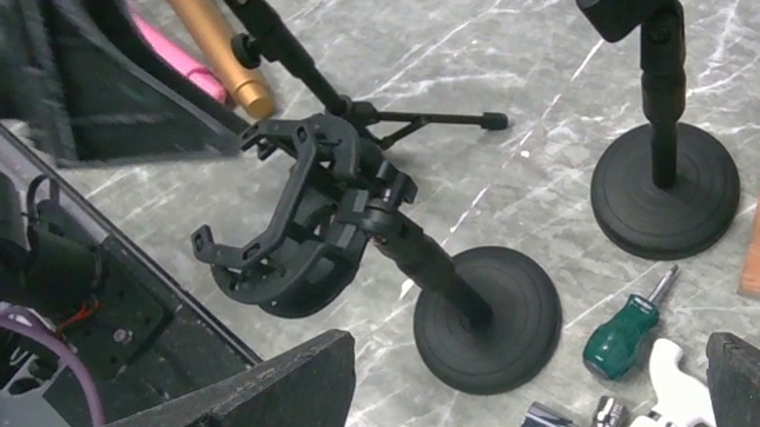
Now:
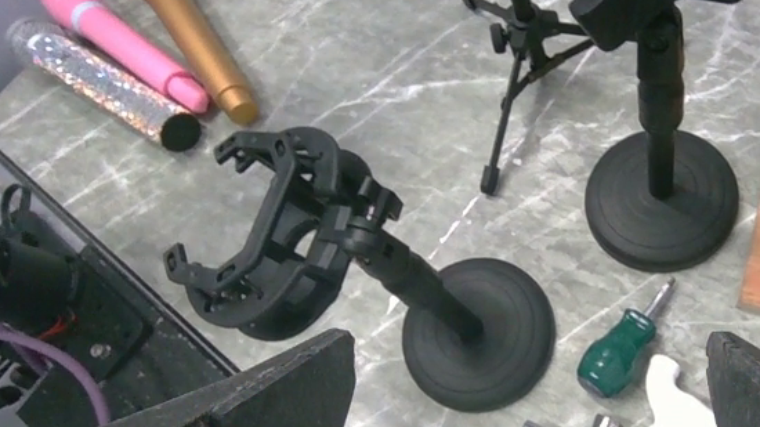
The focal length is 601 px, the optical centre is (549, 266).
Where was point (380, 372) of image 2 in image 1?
[392, 356]
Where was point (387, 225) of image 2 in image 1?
[403, 208]
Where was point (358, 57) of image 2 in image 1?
[371, 53]
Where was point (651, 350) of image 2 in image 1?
[654, 334]
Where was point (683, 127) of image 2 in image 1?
[685, 120]
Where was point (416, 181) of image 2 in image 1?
[427, 173]
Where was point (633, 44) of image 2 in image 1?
[637, 38]
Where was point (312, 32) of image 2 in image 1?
[326, 30]
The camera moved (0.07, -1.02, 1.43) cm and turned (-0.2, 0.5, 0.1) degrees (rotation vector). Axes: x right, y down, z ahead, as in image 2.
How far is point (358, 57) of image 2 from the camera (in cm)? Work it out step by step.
In image 1: (371, 53)
Lens distortion: small
Corrected for the turn = (371, 53) rotated by (0.2, -0.5, -0.1) degrees = (365, 50)
Disparity in x = 365 - 358 = 7 px, too small to triangulate
Estimated depth ≈ 53.5 cm
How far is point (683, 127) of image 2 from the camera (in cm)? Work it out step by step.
In image 1: (685, 120)
Lens distortion: small
Corrected for the turn = (685, 120) rotated by (0.2, -0.5, -0.1) degrees = (679, 118)
Disparity in y = 118 - 127 = -9 px, too small to triangulate
Estimated depth ≈ 45.8 cm
